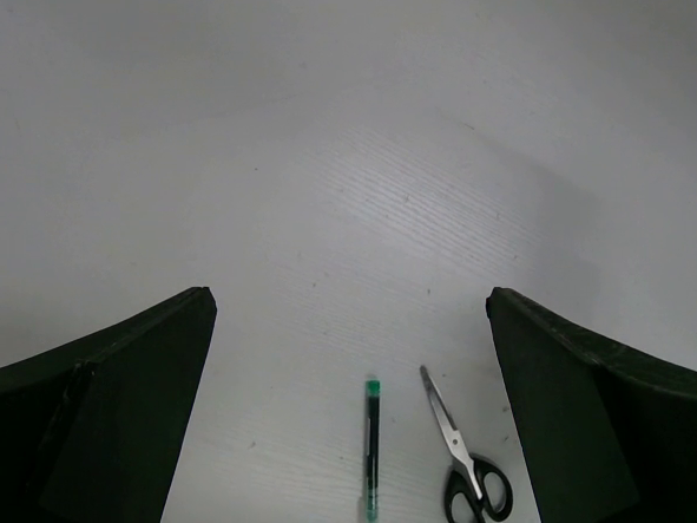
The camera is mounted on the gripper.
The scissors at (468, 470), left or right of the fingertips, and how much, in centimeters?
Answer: Right 9.2 centimeters
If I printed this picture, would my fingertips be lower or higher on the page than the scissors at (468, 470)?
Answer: Higher
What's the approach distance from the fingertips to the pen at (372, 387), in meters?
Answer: About 0.063 meters
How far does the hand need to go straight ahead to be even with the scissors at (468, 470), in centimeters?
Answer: About 1.7 centimeters
